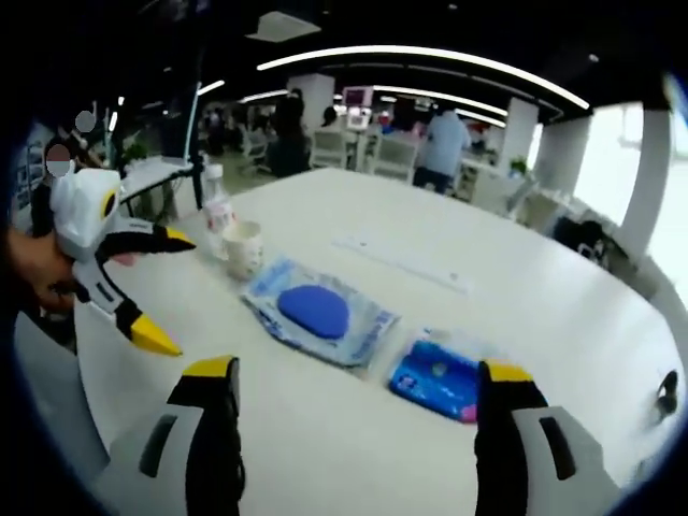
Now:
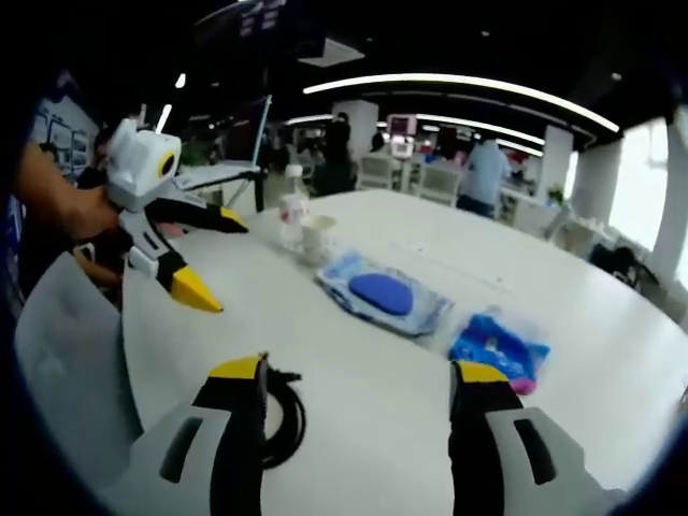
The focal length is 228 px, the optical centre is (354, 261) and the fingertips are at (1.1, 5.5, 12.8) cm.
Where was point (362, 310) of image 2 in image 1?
[291, 336]
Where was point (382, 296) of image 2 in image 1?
[313, 315]
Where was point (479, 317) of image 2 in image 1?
[423, 344]
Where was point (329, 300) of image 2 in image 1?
[257, 323]
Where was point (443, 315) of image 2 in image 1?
[382, 337]
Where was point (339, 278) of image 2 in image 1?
[266, 296]
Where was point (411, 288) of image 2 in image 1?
[347, 301]
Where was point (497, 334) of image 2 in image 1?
[445, 360]
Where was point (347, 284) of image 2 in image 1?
[276, 302]
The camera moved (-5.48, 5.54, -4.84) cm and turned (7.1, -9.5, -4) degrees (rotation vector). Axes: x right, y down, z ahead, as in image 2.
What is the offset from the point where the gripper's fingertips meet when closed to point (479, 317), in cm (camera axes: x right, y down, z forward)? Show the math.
Match in image 1: (423, 344)
Lens distortion: large, but it has little effect on this depth
With the camera's turn undone = (423, 344) rotated by (-7.1, 9.5, 4) degrees = (465, 392)
Parallax in y = 392 - 317 = 75 px
Pixels from centre = 392 - 261 = 131 px
Depth = (focal length · move down - pixels from centre · move ahead) / parallax = (228 · 5.54 - 131 · (-4.84)) / 75 = (1263.12 - (-634.04)) / 75 = 1897.16 / 75 = 25.3 cm
Right of the camera ≈ 16.0 cm
Down from the camera ≈ 7.1 cm
Offset = (right, down, depth) - fingertips = (16.0, 7.1, 25.3) - (1.1, 5.5, 12.8) = (14.9, 1.6, 12.5) cm
Between the fingers? no
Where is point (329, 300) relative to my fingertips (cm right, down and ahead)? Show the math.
Match in image 1: (257, 323)
Lens distortion: too large to triangulate
Depth ≈ 34.1 cm
Right of the camera = (x - centre x) · depth / focal length = (329 - 354) · 34.1 / 228 = -3.7 cm
Down from the camera = (y - centre y) · depth / focal length = (300 - 261) · 34.1 / 228 = 5.8 cm
Offset = (right, down, depth) - fingertips = (-3.7, 5.8, 34.1) - (1.1, 5.5, 12.8) = (-4.8, 0.3, 21.3) cm
Between the fingers? no
